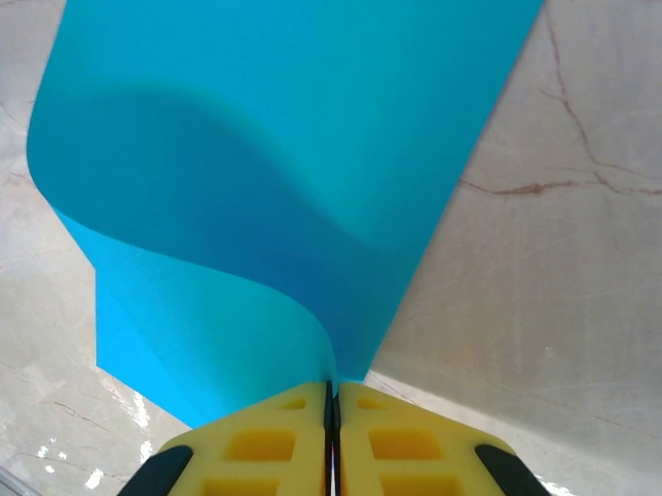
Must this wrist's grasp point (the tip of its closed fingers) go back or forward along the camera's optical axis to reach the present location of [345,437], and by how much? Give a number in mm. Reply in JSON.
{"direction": "back", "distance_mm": 28}

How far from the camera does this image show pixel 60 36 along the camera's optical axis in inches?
4.09

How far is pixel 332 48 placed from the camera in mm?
77

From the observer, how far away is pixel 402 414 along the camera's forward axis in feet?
0.236

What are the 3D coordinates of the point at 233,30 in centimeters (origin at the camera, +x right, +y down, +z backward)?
(-1.9, -4.6, -8.4)

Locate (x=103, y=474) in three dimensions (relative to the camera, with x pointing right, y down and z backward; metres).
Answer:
(-0.106, 0.107, -0.191)

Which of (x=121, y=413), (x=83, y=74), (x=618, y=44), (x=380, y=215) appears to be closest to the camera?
(x=618, y=44)

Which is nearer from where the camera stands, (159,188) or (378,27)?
(378,27)

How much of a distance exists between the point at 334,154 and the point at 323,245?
0.021 m

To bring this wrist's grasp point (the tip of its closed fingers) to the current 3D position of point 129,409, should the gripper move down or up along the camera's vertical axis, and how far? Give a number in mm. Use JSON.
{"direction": "down", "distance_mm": 28}

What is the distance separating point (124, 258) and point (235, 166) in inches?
2.19

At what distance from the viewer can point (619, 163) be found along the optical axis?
66mm

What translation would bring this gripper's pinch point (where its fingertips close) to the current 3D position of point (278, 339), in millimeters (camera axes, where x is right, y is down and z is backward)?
(-14, -10, -18)

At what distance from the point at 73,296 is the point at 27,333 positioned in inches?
1.88

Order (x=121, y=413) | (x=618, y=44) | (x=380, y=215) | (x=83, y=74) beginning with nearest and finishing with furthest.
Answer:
(x=618, y=44) → (x=380, y=215) → (x=83, y=74) → (x=121, y=413)

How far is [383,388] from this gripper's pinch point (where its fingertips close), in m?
0.017

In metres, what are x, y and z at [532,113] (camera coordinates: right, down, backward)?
(0.035, -0.023, -0.069)

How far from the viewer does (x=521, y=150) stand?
7.1 centimetres

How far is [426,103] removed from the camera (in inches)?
2.92

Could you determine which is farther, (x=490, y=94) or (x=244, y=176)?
(x=244, y=176)

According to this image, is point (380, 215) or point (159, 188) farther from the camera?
point (159, 188)

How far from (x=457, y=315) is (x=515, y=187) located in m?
0.030

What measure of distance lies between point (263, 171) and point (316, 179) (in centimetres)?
1.3

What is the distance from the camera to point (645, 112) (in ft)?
0.205

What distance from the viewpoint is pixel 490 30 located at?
0.217 ft

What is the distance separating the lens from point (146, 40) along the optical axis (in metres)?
0.094

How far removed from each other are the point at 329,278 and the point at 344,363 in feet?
0.079
